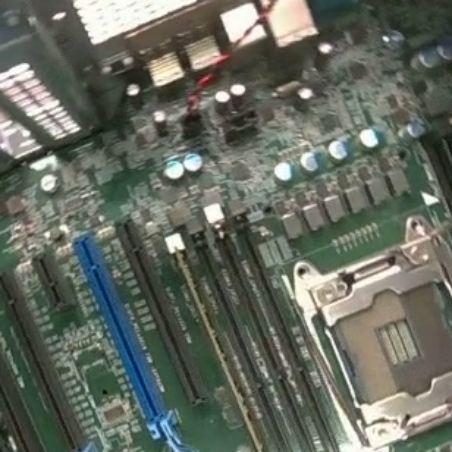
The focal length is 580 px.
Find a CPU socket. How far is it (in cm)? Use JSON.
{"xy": [394, 323], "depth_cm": 26.9}
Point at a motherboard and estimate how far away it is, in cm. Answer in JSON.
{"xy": [300, 276], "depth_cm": 26.9}
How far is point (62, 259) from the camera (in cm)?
27.1
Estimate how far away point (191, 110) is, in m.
0.24
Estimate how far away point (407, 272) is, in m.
0.26
